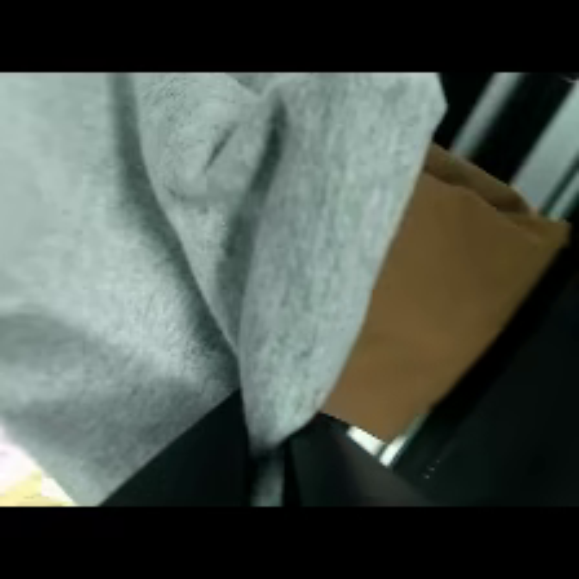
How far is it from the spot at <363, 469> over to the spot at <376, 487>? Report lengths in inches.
0.2 in
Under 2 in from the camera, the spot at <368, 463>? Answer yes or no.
no
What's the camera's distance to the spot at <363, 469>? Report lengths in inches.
5.3 in
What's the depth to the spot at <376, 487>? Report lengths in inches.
5.1 in
